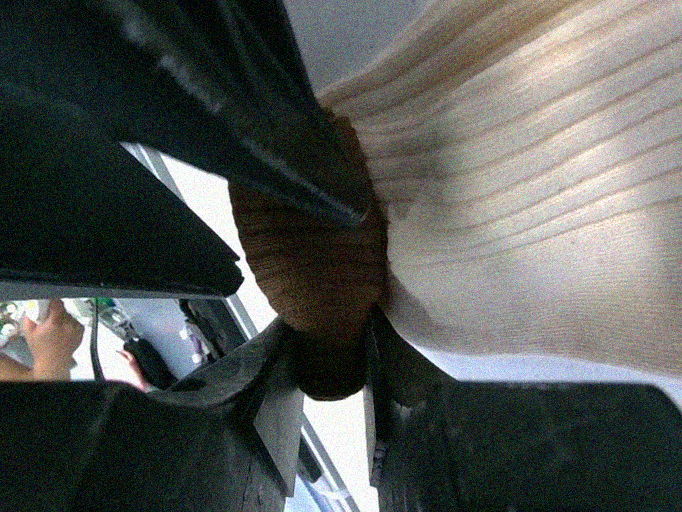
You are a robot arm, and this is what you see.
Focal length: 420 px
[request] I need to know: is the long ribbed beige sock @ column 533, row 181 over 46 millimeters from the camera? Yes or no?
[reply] Yes.
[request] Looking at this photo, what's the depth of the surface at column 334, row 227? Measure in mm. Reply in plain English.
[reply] The camera is 115 millimeters from the surface at column 334, row 227.
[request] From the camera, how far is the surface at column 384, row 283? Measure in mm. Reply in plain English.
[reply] It's 129 millimeters away.
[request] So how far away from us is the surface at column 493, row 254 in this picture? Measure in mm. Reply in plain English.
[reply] Estimated at 108 millimeters.
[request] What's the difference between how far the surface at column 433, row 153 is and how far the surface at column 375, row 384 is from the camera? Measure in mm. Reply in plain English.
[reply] The surface at column 433, row 153 is 31 millimeters farther back.
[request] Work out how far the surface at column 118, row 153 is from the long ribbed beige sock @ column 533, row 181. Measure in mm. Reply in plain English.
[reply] Somewhere around 104 millimeters.
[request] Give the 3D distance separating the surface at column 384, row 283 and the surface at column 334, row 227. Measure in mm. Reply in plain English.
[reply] It's about 26 millimeters.
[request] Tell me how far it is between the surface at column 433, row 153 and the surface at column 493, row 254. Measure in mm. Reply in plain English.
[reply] About 30 millimeters, straight-line.
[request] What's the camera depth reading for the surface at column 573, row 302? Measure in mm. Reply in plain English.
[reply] The camera is 100 millimeters from the surface at column 573, row 302.
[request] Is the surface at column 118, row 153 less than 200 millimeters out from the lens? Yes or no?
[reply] Yes.
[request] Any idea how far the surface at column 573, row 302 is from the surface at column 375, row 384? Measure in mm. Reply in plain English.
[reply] Roughly 56 millimeters in a straight line.
